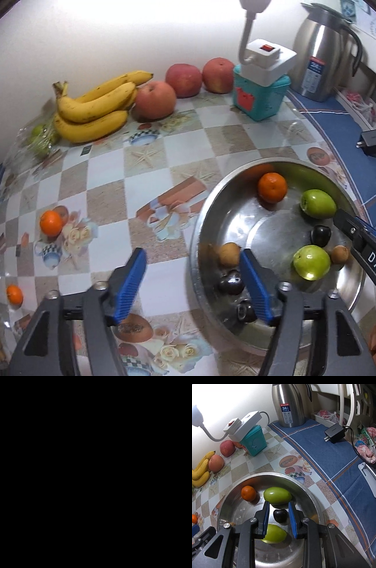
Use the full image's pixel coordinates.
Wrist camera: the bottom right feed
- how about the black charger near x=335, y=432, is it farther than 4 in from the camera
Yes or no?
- Yes.
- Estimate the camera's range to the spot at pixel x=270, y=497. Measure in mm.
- Roughly 161 mm.
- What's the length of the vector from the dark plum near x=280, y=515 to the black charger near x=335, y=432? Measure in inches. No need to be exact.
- Roughly 11 in.
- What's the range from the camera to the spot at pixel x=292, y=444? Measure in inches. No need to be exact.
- Roughly 11 in.
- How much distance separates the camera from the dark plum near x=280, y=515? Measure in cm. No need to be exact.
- Roughly 15 cm.
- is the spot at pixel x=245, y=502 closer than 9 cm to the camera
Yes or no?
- No.
